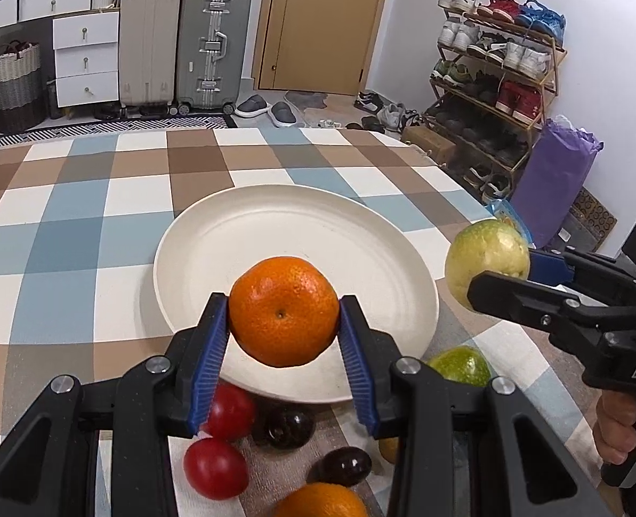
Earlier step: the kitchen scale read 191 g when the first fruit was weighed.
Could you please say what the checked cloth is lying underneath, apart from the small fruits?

A large cream plate

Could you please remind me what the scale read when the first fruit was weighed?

The scale read 191 g.

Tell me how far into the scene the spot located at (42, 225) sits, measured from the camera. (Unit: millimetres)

The spot located at (42, 225) appears at a camera distance of 237 mm.

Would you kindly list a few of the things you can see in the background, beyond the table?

Suitcases, white drawers, a door, shoes

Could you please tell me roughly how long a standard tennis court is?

About 23.8 metres

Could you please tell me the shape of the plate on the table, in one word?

Round

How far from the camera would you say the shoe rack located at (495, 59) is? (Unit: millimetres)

In this image, the depth of the shoe rack located at (495, 59) is roughly 1268 mm.

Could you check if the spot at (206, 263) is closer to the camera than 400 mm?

yes

